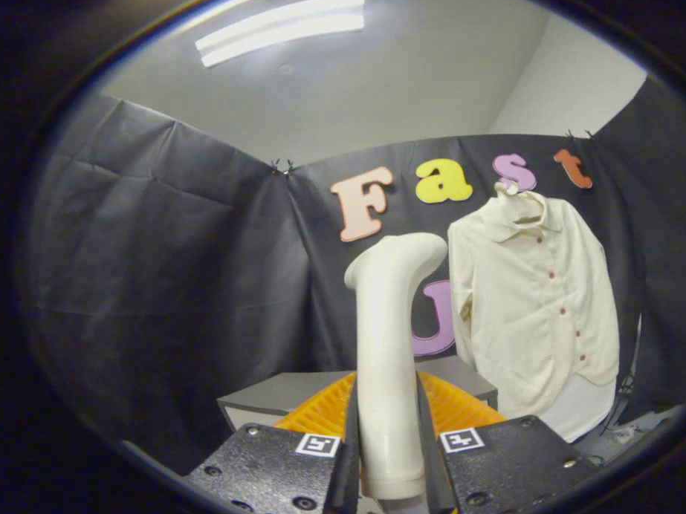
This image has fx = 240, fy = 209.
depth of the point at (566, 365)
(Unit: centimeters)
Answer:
roughly 30.7 cm
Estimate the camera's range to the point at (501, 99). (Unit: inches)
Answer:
roughly 66.2 in
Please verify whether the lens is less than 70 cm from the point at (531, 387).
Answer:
yes
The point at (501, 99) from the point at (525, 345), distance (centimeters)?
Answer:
roughly 288.5 cm
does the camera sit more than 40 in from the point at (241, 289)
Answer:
no
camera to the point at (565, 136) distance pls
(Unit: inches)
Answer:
roughly 30.6 in
